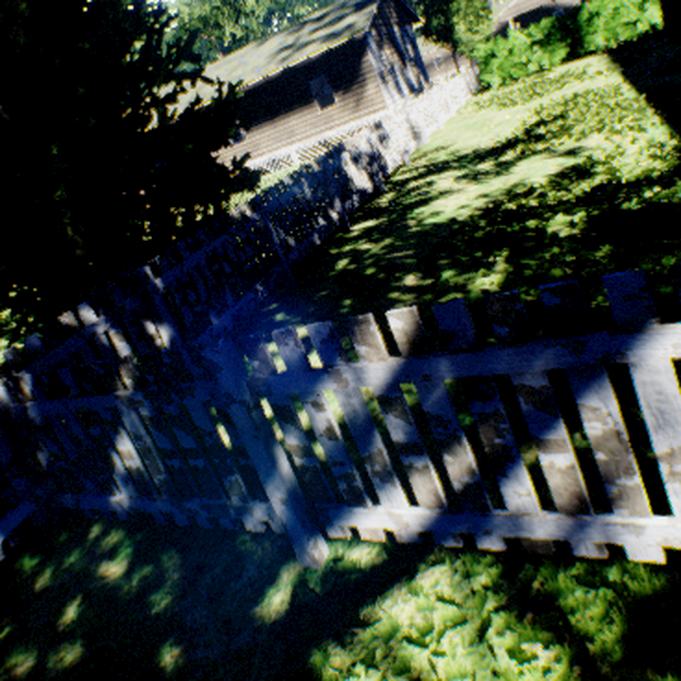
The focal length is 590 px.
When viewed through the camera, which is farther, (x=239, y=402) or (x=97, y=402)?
(x=97, y=402)

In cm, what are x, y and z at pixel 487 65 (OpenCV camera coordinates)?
(624, -1179, 2444)

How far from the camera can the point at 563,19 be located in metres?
22.8

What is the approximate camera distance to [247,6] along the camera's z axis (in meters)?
51.0

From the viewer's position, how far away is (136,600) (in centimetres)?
374

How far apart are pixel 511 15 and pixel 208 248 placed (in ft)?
241

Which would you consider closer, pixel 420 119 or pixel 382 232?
pixel 382 232

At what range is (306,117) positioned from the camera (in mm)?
26293

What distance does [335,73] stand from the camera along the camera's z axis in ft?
81.7

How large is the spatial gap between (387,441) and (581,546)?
1689 mm

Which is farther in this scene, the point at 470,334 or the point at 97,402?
the point at 97,402

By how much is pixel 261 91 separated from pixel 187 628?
26637 mm

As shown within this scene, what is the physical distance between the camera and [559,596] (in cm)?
285

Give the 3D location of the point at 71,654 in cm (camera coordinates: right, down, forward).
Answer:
(-153, 173, 353)

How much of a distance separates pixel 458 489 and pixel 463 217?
6422 mm

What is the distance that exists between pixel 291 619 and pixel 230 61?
31.8m

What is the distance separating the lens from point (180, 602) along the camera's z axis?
360 centimetres

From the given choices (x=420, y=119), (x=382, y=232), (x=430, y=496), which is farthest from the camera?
(x=420, y=119)

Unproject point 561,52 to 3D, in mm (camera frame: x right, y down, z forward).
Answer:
(8887, -11697, 23348)

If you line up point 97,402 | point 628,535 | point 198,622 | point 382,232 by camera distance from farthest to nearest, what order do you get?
point 382,232 > point 97,402 > point 198,622 > point 628,535

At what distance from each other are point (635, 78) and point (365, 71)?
513 inches

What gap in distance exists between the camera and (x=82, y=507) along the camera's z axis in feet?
14.9

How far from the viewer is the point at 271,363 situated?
9.81 feet
